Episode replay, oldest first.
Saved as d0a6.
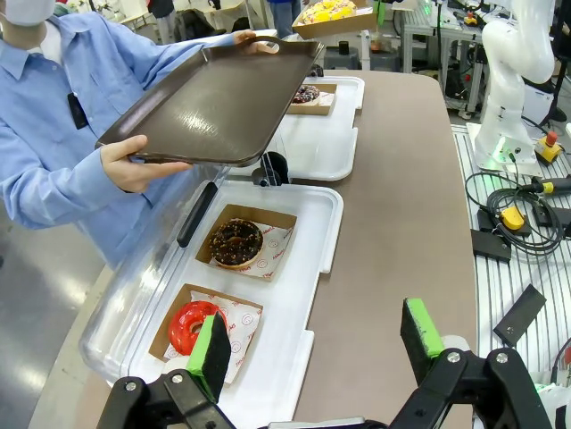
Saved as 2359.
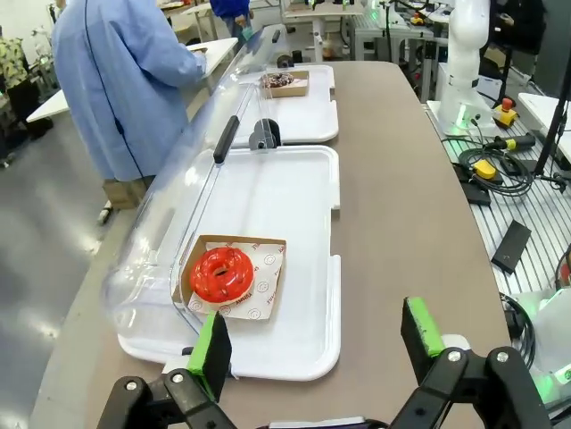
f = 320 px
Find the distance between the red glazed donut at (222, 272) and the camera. About 44.5 cm.
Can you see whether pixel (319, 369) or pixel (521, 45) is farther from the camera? Pixel (521, 45).
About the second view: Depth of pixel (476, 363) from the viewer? About 8.4 cm.
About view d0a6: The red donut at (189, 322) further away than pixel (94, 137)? No.
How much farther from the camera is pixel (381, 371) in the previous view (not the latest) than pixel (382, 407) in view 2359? 7.6 cm.
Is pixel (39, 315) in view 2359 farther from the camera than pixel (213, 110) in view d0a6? Yes.
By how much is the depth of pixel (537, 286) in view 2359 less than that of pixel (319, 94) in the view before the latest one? 32.2 cm.
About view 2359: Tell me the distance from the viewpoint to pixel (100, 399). About 35.1 cm.
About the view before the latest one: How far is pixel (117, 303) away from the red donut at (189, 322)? About 14.0 cm.
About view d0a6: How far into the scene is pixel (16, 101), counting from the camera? About 39.6 cm.
